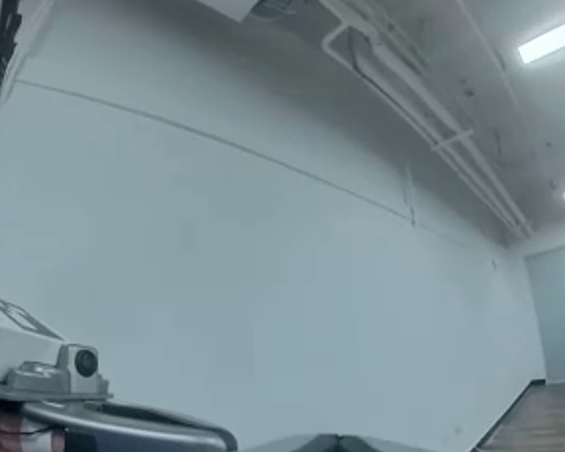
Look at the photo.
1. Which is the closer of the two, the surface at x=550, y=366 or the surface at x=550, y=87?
The surface at x=550, y=87.
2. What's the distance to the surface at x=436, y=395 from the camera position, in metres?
1.69 meters.
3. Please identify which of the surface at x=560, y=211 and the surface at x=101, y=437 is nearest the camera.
The surface at x=101, y=437.
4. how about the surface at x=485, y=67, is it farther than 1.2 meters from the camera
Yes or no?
Yes.
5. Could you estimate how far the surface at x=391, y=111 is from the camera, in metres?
2.78 meters.
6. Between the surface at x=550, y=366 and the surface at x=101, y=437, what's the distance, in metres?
5.78 meters.
